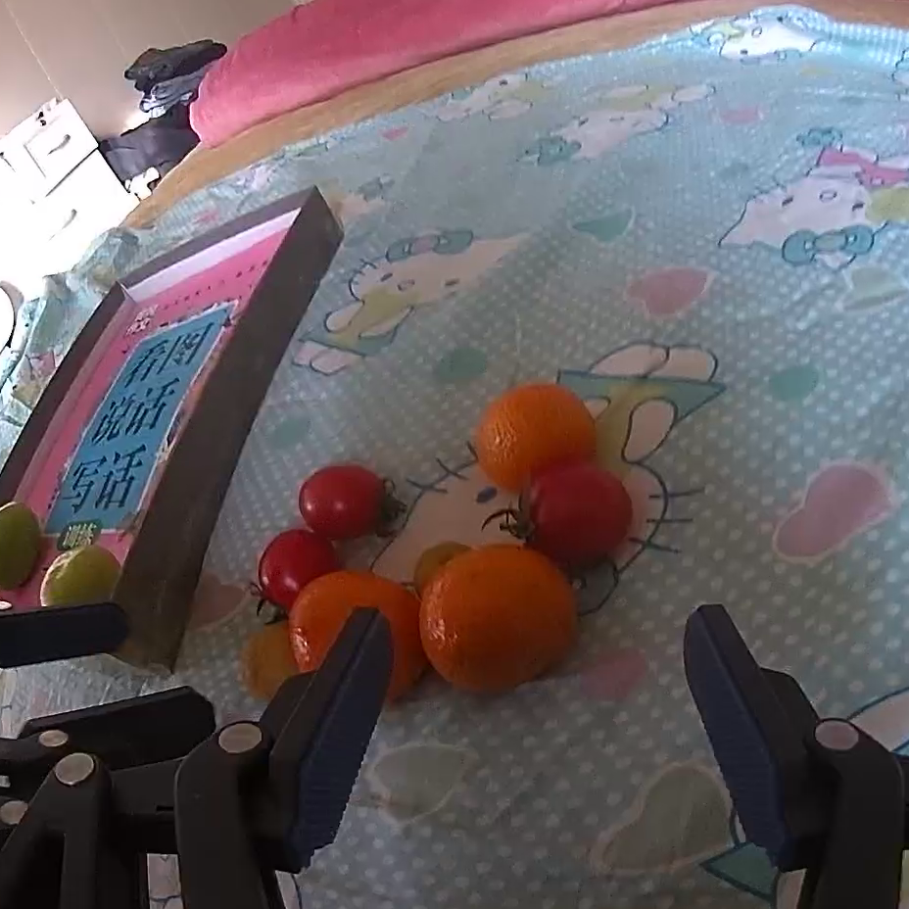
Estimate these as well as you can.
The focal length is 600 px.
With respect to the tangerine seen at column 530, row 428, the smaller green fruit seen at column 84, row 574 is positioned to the left in the frame.
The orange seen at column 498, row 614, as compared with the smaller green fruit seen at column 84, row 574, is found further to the right in the image.
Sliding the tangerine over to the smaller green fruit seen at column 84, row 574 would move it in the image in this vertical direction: down.
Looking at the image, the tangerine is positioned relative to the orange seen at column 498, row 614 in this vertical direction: up.
